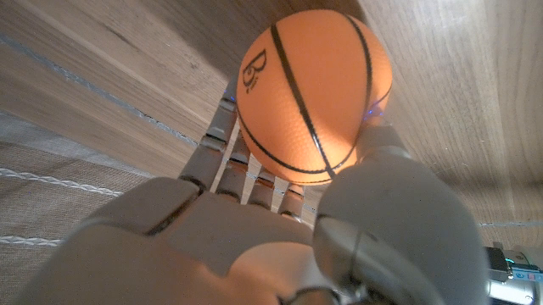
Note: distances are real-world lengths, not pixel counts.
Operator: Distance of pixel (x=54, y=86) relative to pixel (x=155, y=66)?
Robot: My estimate is 167 millimetres.
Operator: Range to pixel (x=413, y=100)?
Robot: Pixel (x=413, y=100) sits about 162 millimetres away.
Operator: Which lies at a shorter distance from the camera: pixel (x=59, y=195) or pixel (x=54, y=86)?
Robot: Pixel (x=54, y=86) is the nearer one.
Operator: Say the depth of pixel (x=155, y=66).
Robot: About 184 millimetres from the camera.
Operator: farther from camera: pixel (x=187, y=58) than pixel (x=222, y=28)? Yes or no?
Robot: Yes.
